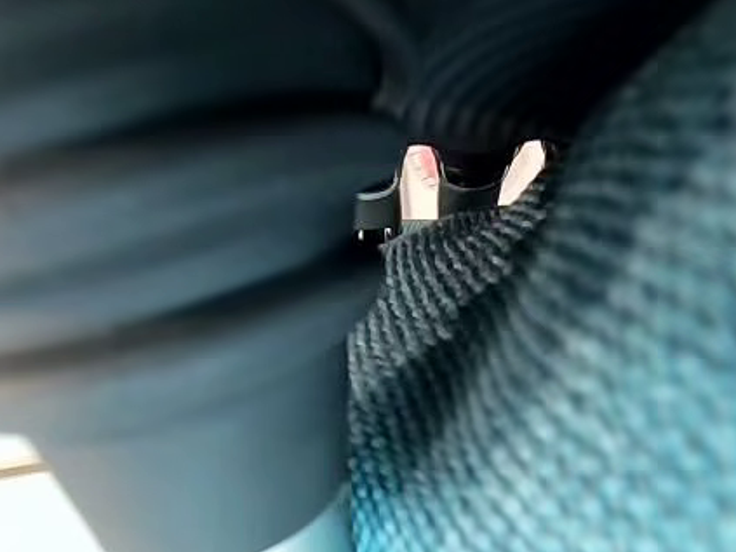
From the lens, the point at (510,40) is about 70 mm away.
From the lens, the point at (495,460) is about 73 mm away.
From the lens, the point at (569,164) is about 80 mm away.
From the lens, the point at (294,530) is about 71 mm away.
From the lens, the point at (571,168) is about 80 mm away.
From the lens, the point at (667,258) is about 59 mm away.
